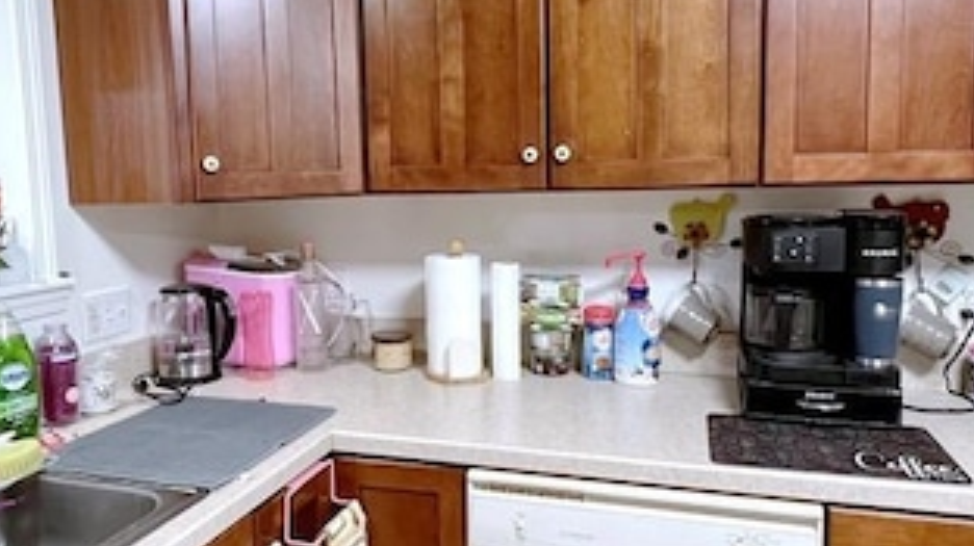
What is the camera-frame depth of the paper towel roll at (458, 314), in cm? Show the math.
Edges: (454, 247), (453, 383)
Real span across the view ≈ 31.9 cm
Span in the image = √((454 - 453)² + (383 - 247)²) = 136 px
Focal length ≈ 780 px
Distance = focal length · real span / span in the image = 780 · 31.9 / 136 = 183.0 cm
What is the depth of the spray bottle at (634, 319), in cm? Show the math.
Edges: (636, 253), (636, 385)
Real span across the view ≈ 30.6 cm
Span in the image = 385 - 253 = 132 px
Distance = focal length · real span / span in the image = 780 · 30.6 / 132 = 180.8 cm
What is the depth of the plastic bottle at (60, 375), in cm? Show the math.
Edges: (55, 324), (65, 425)
Real span across the view ≈ 20.9 cm
Span in the image = √((65 - 55)² + (425 - 324)²) = 101 px
Distance = focal length · real span / span in the image = 780 · 20.9 / 101 = 161.4 cm
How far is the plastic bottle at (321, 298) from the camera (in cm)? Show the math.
Edges: (309, 243), (314, 369)
Real span across the view ≈ 33.2 cm
Span in the image = √((314 - 309)² + (369 - 243)²) = 126 px
Distance = focal length · real span / span in the image = 780 · 33.2 / 126 = 205.5 cm
